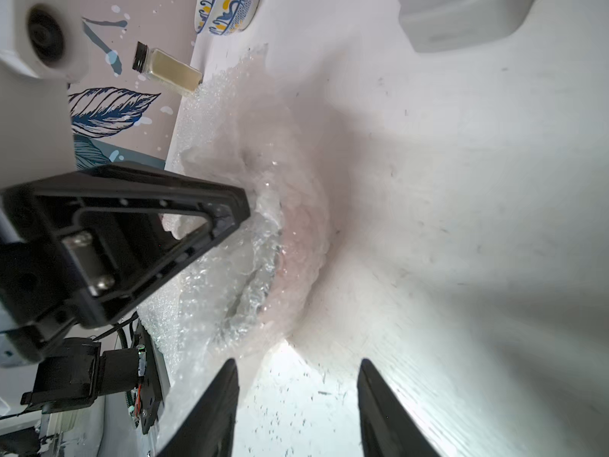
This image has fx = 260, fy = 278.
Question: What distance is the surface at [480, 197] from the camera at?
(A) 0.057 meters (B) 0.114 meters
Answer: (B) 0.114 meters

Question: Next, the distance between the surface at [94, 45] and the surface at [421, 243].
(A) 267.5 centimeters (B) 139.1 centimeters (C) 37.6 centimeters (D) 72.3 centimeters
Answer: (D) 72.3 centimeters

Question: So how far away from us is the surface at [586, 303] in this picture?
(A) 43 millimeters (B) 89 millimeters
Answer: (B) 89 millimeters

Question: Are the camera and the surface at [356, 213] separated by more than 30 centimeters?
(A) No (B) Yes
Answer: (A) No

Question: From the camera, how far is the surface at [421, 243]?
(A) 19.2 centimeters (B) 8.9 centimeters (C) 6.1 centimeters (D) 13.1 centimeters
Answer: (D) 13.1 centimeters

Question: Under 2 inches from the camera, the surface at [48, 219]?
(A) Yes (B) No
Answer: (B) No

